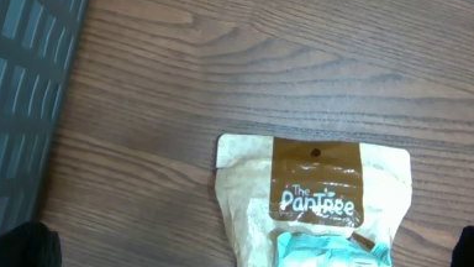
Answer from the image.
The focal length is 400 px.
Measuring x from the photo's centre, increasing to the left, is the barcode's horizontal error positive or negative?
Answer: negative
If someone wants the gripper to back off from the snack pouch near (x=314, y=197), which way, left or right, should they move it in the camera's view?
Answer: left
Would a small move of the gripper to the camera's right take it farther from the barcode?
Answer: no
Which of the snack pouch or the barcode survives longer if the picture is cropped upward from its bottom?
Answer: the snack pouch
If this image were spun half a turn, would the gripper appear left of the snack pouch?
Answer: no
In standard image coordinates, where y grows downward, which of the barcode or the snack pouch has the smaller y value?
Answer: the snack pouch
